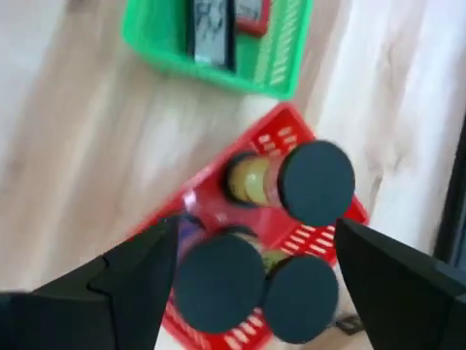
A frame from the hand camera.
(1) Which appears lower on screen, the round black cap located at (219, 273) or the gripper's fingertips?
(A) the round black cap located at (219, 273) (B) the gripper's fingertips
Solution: (A) the round black cap located at (219, 273)
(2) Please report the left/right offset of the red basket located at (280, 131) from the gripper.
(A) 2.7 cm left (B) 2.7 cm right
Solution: (B) 2.7 cm right
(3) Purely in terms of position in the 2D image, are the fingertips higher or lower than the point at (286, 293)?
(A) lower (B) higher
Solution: (B) higher
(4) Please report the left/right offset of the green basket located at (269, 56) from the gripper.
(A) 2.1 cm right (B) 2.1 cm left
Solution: (A) 2.1 cm right
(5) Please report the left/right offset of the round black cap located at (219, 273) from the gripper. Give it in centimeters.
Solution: 1.4 cm left
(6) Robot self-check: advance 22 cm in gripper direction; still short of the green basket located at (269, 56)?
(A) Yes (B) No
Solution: (B) No
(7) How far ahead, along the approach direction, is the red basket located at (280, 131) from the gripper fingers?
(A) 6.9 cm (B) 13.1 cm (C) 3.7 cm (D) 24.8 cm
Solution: (B) 13.1 cm
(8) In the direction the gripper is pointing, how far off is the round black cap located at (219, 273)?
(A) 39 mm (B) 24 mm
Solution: (B) 24 mm
